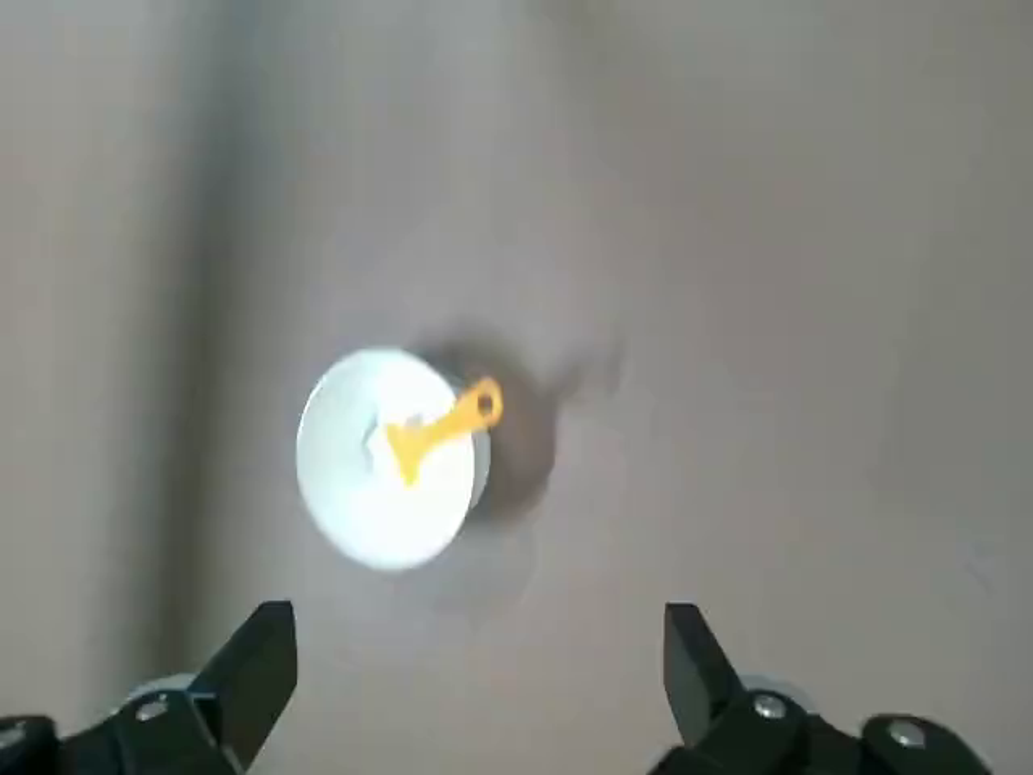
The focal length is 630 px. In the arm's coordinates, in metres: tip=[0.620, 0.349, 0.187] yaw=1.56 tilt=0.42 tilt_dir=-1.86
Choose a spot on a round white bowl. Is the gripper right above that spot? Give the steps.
Round white bowl: pixel (347, 494)
Going straight down, the gripper lands at: (645, 491)
Gap right in the image ≈ -0.177 m
Gap up in the image ≈ -0.008 m
Image right, in the arm's axes = (cos(yaw), sin(yaw)) = (cos(1.56), sin(1.56)) = (0.011, 1.000)
Image up, in the arm's axes = (-sin(yaw), cos(yaw)) = (-1.000, 0.011)
Move = gap right * image right + gap up * image up = -0.177 * (0.011, 1.000) + (-0.008) * (-1.000, 0.011) = (0.006, -0.177) m
Goal = tip + move = (0.620, 0.349) + (0.006, -0.177) = (0.626, 0.172) m
Length of the move = sqrt(0.006^2 + (-0.177)^2) = 0.177 m
Lined up (within 0.02 m)? 0.177 >= 0.02, so no
